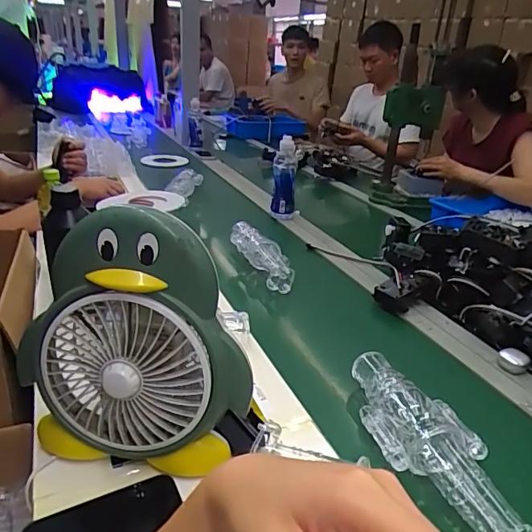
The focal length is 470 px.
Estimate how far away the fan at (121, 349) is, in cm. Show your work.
Endpoints: (135, 205), (135, 460)
Physical size ≈ 27.9 cm
Apparent size = 460 - 205 = 255 px
Depth = focal length · physical size / apparent size = 470 · 27.9 / 255 = 51.4 cm
